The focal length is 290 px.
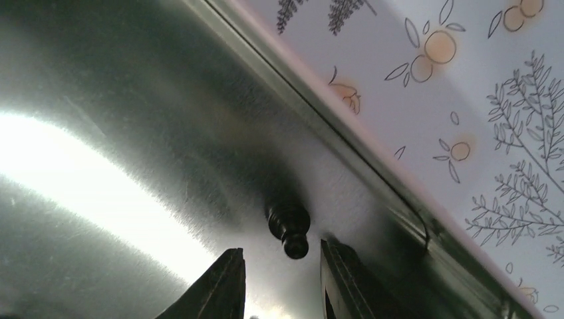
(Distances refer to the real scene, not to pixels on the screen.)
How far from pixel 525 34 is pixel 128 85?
0.483 feet

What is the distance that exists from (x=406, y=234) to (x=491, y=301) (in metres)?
0.065

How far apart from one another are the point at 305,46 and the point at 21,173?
0.359 ft

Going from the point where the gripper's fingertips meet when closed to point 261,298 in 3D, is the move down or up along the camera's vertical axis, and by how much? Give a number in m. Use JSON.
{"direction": "down", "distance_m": 0.025}

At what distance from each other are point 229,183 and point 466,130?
0.098 meters

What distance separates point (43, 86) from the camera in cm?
9.3

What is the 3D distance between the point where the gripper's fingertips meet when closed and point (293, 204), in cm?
2.5

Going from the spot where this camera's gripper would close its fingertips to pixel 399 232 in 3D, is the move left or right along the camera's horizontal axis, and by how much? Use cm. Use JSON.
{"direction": "right", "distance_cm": 4.8}

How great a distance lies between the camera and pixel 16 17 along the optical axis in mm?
87

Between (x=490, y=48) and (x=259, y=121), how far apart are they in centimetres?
9.2

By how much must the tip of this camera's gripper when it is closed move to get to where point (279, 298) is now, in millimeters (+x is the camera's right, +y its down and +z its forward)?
(-4, 26, 29)

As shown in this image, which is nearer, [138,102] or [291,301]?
[138,102]

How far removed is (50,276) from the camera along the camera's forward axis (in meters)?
0.110

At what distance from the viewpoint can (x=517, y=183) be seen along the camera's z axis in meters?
0.125

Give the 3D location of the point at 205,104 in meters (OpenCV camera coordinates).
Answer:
(-0.027, -0.020, 0.100)

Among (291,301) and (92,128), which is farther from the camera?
(291,301)

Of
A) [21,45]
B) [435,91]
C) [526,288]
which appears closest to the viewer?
[21,45]

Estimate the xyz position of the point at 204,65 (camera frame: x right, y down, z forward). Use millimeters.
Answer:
(-27, -33, 97)

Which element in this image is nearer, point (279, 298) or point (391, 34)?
point (391, 34)

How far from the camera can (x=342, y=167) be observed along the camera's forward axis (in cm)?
11.2

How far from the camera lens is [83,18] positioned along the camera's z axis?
0.293 ft

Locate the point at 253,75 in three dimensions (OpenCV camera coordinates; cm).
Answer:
(-1.0, -3.0, 10.0)

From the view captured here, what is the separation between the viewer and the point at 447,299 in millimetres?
137

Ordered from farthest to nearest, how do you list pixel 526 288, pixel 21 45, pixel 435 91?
pixel 526 288, pixel 435 91, pixel 21 45

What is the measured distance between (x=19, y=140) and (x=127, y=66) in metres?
0.045

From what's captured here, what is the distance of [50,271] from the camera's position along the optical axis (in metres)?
0.109

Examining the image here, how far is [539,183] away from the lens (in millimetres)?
126
